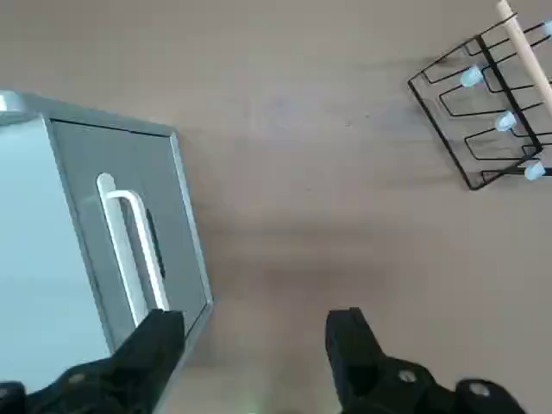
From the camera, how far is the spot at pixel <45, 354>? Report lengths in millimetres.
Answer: Somewhere near 327 mm.
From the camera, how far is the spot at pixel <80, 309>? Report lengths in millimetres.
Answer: Somewhere near 313 mm.
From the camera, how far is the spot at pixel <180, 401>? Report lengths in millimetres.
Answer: Somewhere near 687 mm.
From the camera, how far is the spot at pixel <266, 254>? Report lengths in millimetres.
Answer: Somewhere near 627 mm.
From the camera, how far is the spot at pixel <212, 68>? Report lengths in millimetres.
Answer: Somewhere near 577 mm.
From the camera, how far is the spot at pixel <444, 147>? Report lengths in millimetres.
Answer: Somewhere near 581 mm.
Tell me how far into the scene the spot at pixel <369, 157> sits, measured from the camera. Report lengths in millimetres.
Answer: Roughly 589 mm from the viewpoint.
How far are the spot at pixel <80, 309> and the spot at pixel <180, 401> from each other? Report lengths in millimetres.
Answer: Around 482 mm, point to point.
